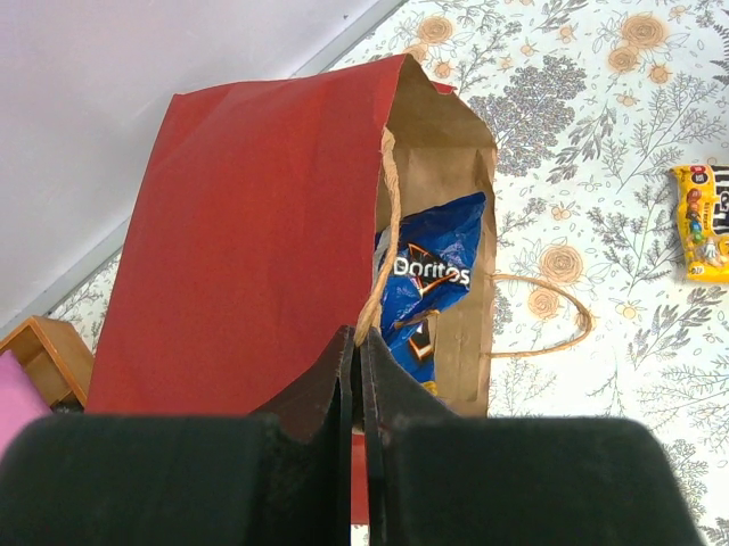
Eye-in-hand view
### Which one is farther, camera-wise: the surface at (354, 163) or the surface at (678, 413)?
The surface at (678, 413) is deeper.

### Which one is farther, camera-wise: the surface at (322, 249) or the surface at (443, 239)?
The surface at (443, 239) is deeper.

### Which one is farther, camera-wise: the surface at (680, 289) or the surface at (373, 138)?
The surface at (680, 289) is deeper.

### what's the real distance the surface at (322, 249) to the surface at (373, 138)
Around 5.5 cm.

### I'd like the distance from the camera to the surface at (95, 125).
That's 39.4 cm.

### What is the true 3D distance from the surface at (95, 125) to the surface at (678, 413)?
Best guess: 56.5 cm.

